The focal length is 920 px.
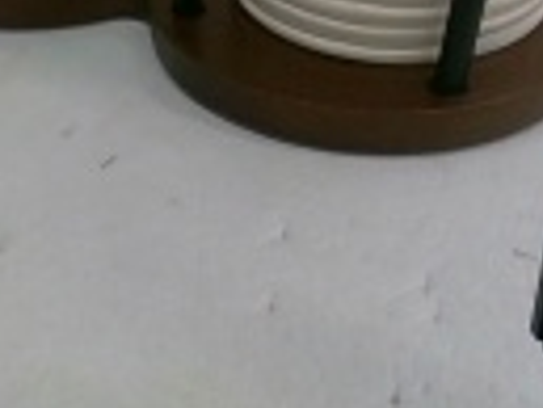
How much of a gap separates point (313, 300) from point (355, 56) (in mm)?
62

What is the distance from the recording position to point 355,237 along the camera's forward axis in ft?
0.589

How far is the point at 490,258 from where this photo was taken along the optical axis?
0.580 ft

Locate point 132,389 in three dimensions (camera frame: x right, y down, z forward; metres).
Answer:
(-0.023, 0.031, 0.150)

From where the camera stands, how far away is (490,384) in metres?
0.154

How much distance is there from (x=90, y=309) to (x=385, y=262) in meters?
0.055

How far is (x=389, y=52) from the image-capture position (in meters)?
0.202

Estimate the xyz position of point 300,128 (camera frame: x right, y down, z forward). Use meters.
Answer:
(0.005, -0.016, 0.198)

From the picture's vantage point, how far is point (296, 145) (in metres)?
0.201

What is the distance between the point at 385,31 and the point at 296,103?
0.024m

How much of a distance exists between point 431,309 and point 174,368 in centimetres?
4.7

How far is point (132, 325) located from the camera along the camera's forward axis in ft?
0.526

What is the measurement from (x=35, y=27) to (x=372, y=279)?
0.117 meters

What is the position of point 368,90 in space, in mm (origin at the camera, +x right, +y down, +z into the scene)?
(19, -23, 197)

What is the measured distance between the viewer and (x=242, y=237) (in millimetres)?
178

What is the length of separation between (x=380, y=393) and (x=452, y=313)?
0.023 metres

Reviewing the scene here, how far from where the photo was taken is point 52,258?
0.565ft

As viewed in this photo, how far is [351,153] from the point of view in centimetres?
19.9
